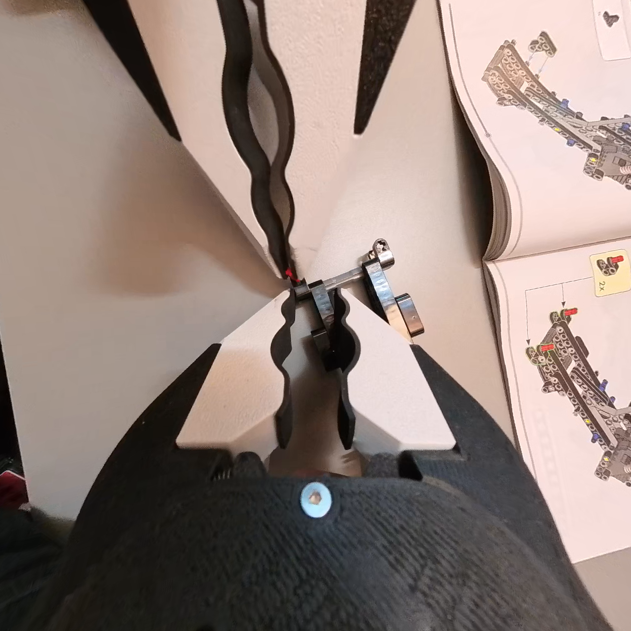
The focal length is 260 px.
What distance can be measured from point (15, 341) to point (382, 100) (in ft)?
0.842

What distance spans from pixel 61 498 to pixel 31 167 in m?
0.188

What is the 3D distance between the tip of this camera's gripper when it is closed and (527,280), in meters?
0.130

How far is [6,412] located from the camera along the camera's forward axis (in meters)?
0.171

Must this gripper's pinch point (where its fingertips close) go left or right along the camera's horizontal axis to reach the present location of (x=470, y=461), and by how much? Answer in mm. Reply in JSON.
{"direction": "right", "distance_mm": 35}

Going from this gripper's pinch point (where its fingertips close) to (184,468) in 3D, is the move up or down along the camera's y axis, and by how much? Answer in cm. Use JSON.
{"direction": "down", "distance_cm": 4.8}

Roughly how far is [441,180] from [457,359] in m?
0.112

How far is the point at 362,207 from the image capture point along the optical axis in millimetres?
162

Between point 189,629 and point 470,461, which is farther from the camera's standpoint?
point 470,461

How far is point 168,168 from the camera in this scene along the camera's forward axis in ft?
0.508

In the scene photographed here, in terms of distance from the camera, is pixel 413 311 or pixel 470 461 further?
pixel 413 311

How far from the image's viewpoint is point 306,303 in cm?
15.9

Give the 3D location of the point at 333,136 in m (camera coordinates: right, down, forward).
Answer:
(0.005, -0.055, 0.081)

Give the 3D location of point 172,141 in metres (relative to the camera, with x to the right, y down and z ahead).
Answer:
(-0.084, -0.102, 0.155)

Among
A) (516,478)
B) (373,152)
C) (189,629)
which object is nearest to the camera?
(189,629)

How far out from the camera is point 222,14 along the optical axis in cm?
6.8

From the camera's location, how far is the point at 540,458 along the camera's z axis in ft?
0.543

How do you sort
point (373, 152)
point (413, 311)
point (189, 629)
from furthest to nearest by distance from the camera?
point (373, 152)
point (413, 311)
point (189, 629)

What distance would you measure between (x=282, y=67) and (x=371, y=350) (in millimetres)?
86

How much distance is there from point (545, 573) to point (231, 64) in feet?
0.446

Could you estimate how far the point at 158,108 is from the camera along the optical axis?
0.083 meters

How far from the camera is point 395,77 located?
0.163 metres

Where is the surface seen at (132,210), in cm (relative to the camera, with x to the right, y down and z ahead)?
(-10.6, -6.1, 15.4)

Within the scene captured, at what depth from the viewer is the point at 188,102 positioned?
3.20 inches

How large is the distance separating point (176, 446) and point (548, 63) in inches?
11.01

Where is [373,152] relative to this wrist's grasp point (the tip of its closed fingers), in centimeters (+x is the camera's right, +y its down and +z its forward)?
(3.6, -8.5, 0.9)
